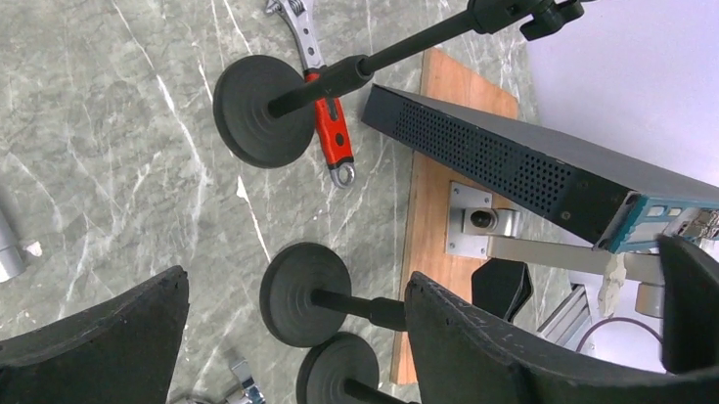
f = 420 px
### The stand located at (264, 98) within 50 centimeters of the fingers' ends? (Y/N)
Y

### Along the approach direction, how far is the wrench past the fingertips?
About 36.5 centimeters

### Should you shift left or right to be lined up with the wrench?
Left

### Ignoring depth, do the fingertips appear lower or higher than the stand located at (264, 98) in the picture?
Lower

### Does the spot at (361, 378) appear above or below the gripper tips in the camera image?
Below

